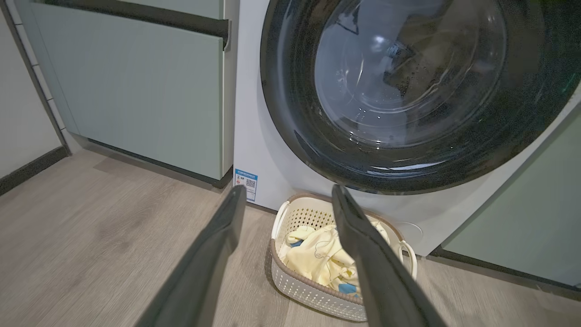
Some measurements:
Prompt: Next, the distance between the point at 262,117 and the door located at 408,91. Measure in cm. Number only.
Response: 30.3

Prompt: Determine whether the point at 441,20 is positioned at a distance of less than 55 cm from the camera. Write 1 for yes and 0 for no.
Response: 1

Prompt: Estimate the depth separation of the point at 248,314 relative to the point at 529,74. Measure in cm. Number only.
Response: 16.9

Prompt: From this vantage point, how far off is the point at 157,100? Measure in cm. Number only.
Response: 55.1

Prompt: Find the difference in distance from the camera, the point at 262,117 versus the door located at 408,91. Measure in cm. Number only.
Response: 9.0

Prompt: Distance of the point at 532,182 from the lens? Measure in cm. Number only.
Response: 42.8

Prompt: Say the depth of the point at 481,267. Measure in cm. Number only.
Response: 65.4

